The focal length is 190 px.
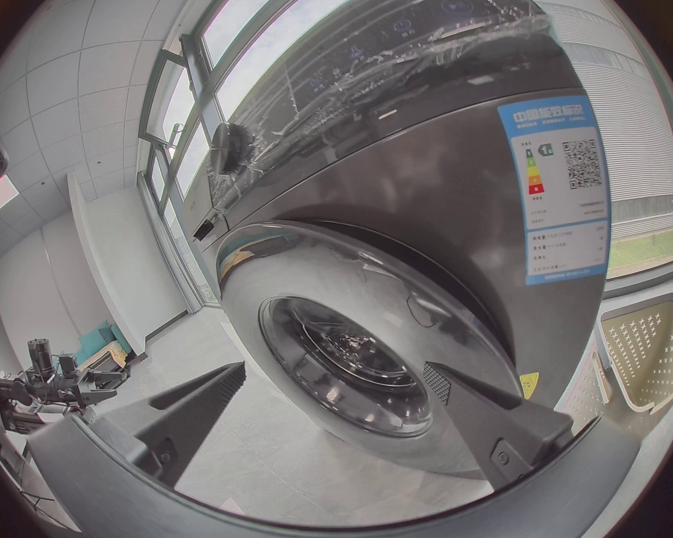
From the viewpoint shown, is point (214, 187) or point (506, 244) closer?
point (506, 244)

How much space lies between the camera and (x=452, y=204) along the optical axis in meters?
0.103

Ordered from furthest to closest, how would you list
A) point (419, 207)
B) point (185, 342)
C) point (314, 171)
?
point (185, 342) > point (314, 171) > point (419, 207)

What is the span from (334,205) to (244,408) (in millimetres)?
1063

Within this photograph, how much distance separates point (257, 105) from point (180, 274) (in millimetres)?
3651

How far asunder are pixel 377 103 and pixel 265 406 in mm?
1054

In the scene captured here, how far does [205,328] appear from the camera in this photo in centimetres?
203.5

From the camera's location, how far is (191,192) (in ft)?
0.921

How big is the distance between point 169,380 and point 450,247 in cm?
206.1

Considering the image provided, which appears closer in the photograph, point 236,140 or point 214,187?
point 236,140

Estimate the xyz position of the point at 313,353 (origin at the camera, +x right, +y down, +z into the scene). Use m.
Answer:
(-0.050, 0.188, 0.405)

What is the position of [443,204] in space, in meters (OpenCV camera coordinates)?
(0.066, -0.040, 0.107)

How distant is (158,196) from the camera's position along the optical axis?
229.0 cm

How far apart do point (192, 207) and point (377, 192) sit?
1.127ft

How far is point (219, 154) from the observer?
0.570 ft

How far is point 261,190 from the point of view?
0.177m

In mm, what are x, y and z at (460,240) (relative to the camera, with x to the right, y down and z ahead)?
(80, -18, 110)

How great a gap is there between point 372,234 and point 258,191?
12.5 centimetres

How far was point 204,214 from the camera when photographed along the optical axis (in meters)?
0.260

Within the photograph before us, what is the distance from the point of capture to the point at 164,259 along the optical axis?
8.583 ft

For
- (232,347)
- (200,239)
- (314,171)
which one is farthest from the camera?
(232,347)

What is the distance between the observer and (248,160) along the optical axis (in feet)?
0.531

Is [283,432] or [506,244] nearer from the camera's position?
[506,244]
